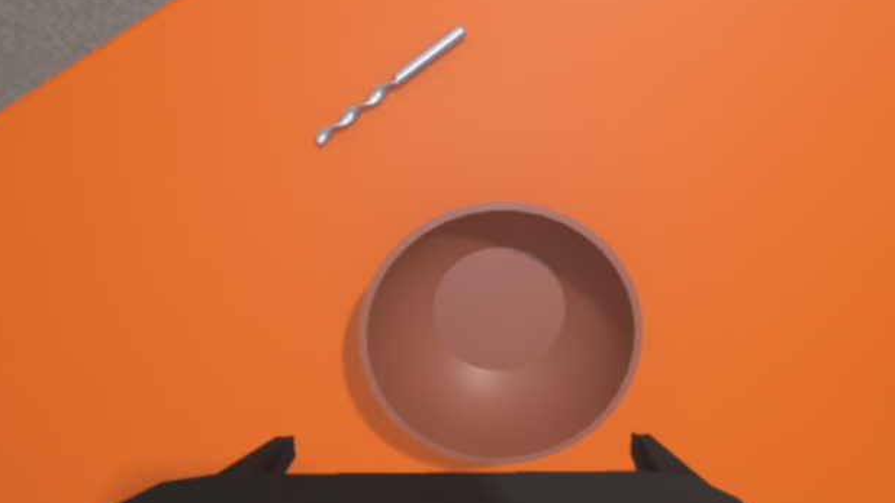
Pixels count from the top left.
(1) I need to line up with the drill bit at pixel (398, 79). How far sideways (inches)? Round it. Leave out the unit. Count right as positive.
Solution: -1
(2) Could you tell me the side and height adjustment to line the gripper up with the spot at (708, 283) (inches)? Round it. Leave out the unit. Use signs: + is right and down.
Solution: [+4, +0]
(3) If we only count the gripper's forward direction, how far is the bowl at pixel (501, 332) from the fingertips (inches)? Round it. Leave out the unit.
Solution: 5
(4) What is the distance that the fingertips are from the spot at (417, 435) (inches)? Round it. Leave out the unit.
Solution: 4
